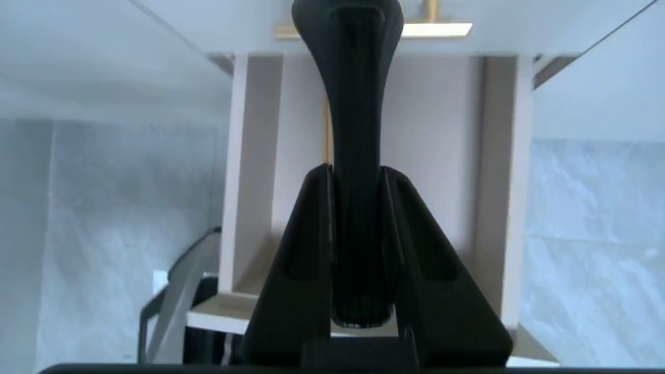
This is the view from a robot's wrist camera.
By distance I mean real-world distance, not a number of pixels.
**Question:** what is distance between the spot at pixel x=602, y=247 and the spot at pixel x=227, y=285
**Answer:** The spot at pixel x=602, y=247 and the spot at pixel x=227, y=285 are 85.4 cm apart.

**Question:** From the viewpoint of this shot, is the spot at pixel x=561, y=237 under 200 cm away?
**Answer:** yes

**Question:** Estimate the distance between the camera and the spot at pixel x=227, y=285.
**Answer:** Looking through the camera, the spot at pixel x=227, y=285 is about 41.4 cm away.

**Question:** From where this photo was taken, how far away is the spot at pixel x=238, y=291?
**Answer:** The camera sees the spot at pixel x=238, y=291 at a depth of 42.3 cm.

**Question:** Could you work out the distance between the spot at pixel x=108, y=184 and the spot at pixel x=561, y=237?
**Answer:** The distance of the spot at pixel x=108, y=184 from the spot at pixel x=561, y=237 is about 124.0 cm.

